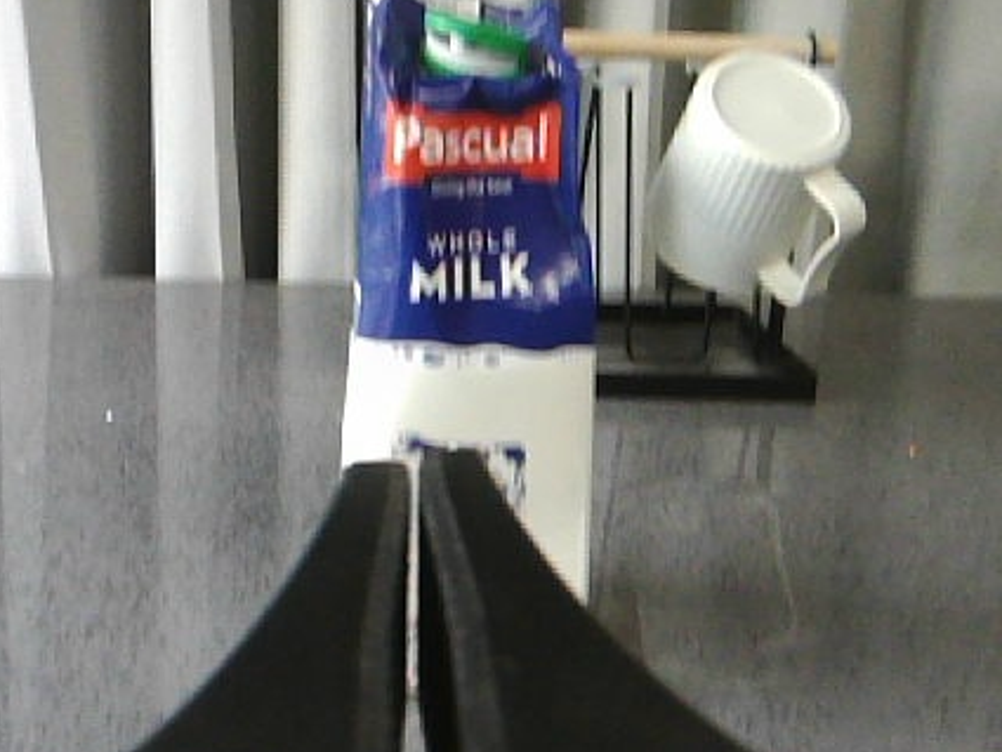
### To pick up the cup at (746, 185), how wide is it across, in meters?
0.10 meters.

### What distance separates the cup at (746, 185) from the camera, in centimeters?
54 centimeters.

